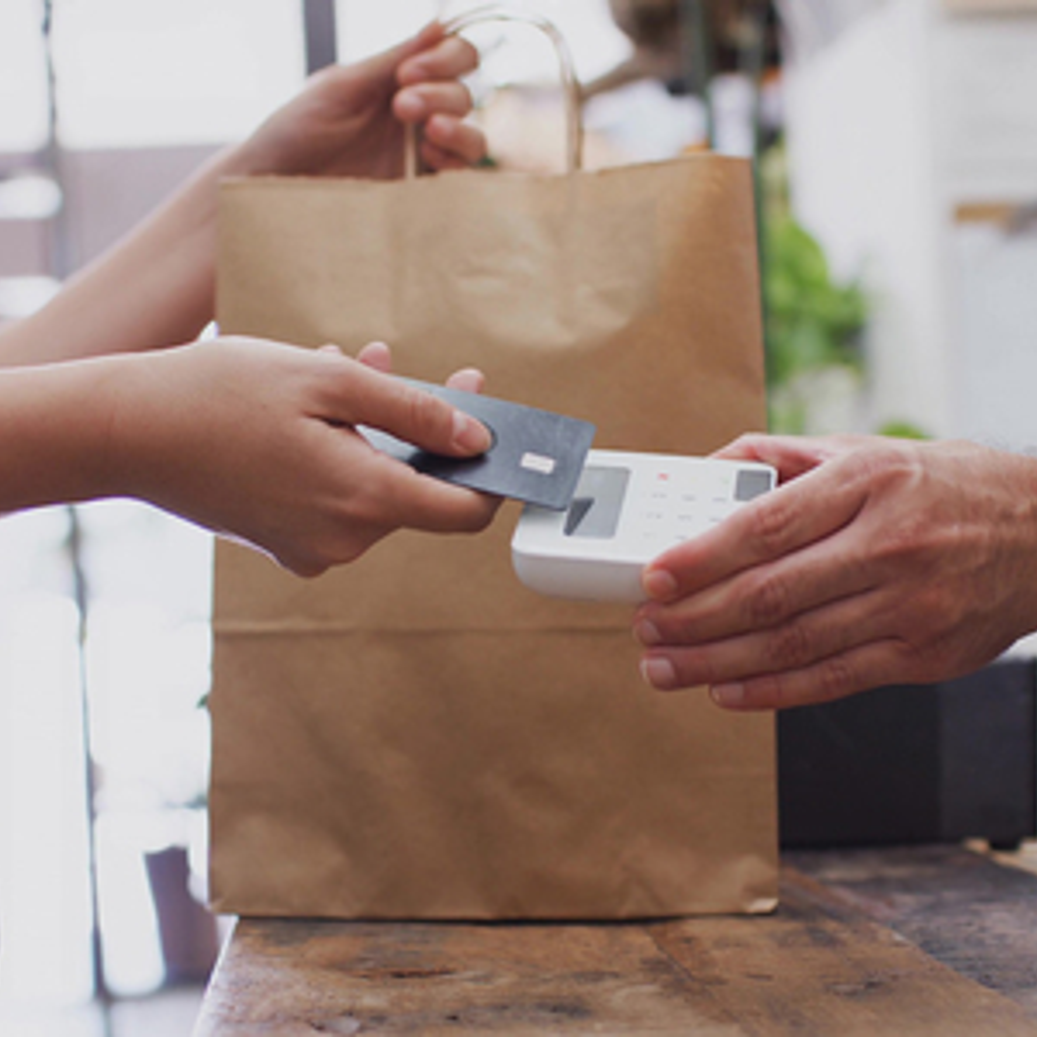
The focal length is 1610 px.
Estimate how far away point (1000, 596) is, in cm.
58.2
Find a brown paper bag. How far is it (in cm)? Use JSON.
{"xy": [440, 634], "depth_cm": 69.5}
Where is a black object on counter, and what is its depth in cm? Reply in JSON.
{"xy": [917, 762], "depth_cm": 80.0}
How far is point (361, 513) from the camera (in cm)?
56.8
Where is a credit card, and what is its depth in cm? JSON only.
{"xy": [513, 451], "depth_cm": 59.9}
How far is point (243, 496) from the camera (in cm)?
56.7
